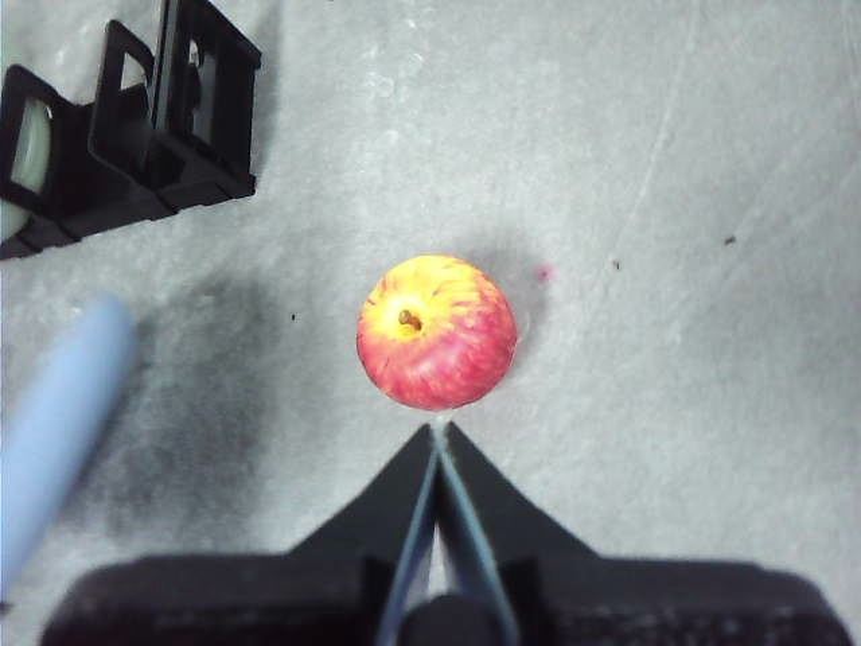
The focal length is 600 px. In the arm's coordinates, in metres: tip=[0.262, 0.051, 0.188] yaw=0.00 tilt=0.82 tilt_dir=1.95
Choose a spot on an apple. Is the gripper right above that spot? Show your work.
Apple: at (437, 329)
Where the gripper would land: (576, 505)
Offset right in the image ~ -0.045 m
Offset up in the image ~ 0.071 m
Image right, in the arm's axes = (cos(yaw), sin(yaw)) = (cos(0.00), sin(0.00)) = (1.000, 0.000)
Image up, in the arm's axes = (-sin(yaw), cos(yaw)) = (0.000, 1.000)
Move = offset right * image right + offset up * image up = -0.045 * (1.000, 0.000) + 0.071 * (0.000, 1.000) = (-0.045, 0.071) m
Goal = tip + move = (0.262, 0.051) + (-0.045, 0.071) = (0.217, 0.122) m
Distance to move = sqrt((-0.045)**2 + 0.071**2) = 0.084 m
Lined up (within 0.02 m)? 0.084 >= 0.02, so no
